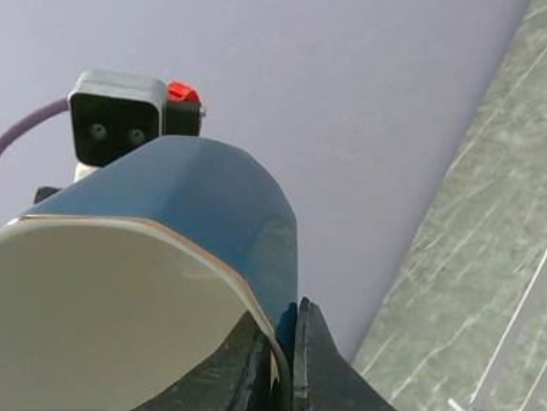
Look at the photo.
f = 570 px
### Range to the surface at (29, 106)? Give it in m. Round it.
0.67

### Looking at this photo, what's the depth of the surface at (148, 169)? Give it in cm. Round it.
15

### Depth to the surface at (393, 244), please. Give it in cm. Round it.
83

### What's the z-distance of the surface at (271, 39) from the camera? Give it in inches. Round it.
29

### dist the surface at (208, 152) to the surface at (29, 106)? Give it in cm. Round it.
57

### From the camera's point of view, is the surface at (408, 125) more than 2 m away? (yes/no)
No

